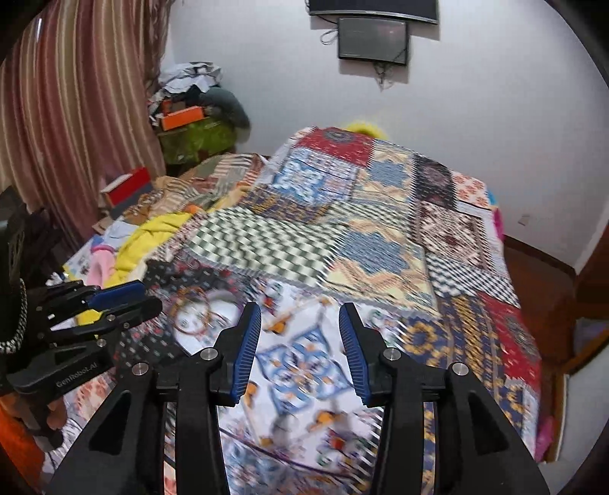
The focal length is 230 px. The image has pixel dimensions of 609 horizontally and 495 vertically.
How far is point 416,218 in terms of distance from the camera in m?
0.542

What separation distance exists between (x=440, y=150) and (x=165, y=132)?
183.8 centimetres

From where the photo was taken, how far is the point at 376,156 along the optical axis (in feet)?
2.234

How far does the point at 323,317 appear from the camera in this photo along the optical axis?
0.270 meters

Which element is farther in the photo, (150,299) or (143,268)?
(143,268)

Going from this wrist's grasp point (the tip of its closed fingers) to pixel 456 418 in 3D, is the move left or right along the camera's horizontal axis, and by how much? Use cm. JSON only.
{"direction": "right", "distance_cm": 4.5}

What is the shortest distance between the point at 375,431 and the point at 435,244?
43.7 cm

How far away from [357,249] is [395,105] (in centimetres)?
121.9

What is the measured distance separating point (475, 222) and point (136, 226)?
1.090 metres

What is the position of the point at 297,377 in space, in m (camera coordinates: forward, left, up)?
(0.238, -0.001, -0.141)

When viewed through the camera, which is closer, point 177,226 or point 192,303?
point 192,303

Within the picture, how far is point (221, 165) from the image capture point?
1.082 metres

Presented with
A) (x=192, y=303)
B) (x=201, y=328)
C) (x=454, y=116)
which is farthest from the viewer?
(x=454, y=116)

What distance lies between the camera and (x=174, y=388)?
0.061 m

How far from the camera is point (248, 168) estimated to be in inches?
40.66

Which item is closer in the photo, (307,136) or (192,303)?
(192,303)

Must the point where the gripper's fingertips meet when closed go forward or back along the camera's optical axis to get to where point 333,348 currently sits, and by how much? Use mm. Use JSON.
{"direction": "forward", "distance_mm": 122}

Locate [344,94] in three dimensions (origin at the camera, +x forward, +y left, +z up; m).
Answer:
(1.182, -0.292, 0.956)

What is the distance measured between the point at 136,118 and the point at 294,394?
194.9 centimetres

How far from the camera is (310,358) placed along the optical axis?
9.80 inches

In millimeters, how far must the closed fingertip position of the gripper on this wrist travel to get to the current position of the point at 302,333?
149

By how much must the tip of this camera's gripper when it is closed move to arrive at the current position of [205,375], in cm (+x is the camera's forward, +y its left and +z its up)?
(-6.3, 3.1, -0.4)

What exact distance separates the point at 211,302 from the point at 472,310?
357mm

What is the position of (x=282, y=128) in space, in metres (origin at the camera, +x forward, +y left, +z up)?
(1.517, 0.098, 0.875)

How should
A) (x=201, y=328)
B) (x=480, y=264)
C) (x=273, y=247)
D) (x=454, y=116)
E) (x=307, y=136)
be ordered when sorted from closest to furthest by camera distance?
(x=201, y=328) < (x=273, y=247) < (x=480, y=264) < (x=307, y=136) < (x=454, y=116)

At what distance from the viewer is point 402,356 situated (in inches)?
2.84

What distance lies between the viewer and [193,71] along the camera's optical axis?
1.134 meters
